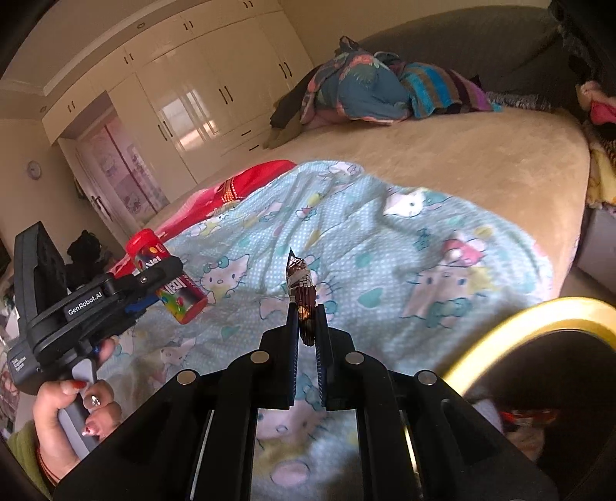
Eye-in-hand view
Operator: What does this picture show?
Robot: A bedroom with a bed partly covered by a light blue cartoon-cat cloth, where a black gripper holds a small brown wrapper near a yellow-rimmed container while a hand holds another gripping tool with a red-capped container.
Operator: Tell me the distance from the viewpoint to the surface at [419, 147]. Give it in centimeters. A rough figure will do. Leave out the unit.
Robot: 54
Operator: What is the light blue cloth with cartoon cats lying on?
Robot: The bed
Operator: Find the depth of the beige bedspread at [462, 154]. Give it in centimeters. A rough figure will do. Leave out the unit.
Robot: 42
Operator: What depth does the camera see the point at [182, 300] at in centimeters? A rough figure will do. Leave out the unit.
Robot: 17
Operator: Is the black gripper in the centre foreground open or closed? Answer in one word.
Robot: Closed
